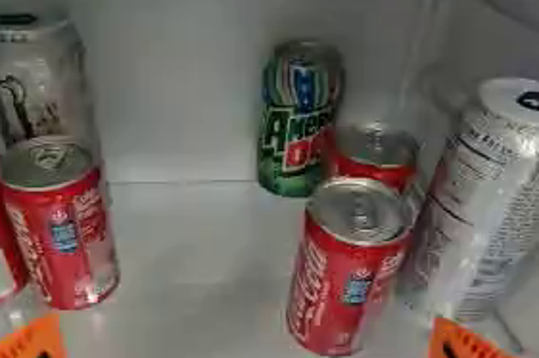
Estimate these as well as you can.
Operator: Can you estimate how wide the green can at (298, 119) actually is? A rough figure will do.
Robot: 0.06 m
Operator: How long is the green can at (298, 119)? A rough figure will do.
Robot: 0.13 m
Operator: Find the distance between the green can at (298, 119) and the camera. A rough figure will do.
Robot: 0.36 m
